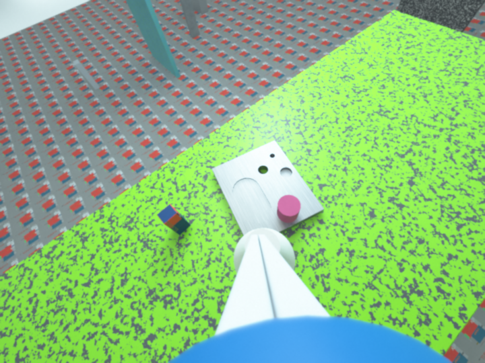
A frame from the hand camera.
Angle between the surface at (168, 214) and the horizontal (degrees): 1
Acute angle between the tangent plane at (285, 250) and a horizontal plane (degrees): 64
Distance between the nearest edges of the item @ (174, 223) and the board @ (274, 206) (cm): 8.4
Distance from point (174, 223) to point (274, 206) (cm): 18.4
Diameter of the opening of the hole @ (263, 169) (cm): 2.2
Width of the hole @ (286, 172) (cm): 2.5
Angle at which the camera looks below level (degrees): 61
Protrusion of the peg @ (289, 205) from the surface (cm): 3.7
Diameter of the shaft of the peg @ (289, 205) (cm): 3.9
